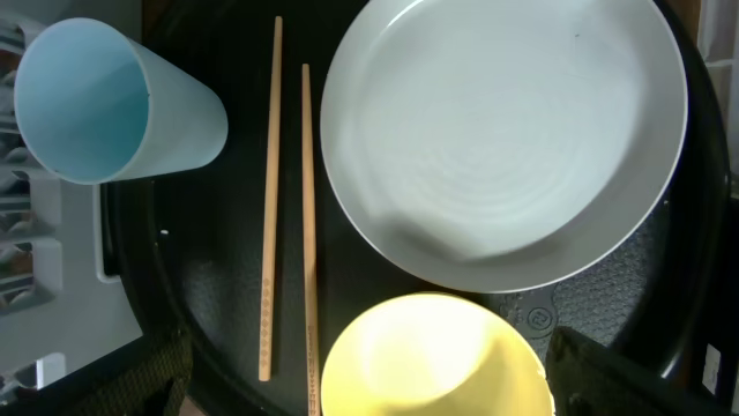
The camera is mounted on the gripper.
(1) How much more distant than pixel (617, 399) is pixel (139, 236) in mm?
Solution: 195 millimetres
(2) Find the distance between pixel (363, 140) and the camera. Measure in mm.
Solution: 233 millimetres
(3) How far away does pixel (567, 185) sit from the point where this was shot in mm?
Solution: 215 millimetres
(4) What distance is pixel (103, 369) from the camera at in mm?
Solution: 67 millimetres
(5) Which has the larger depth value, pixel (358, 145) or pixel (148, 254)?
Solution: pixel (148, 254)
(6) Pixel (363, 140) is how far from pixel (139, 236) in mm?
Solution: 174 millimetres
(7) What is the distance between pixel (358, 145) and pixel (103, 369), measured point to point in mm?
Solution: 183 millimetres
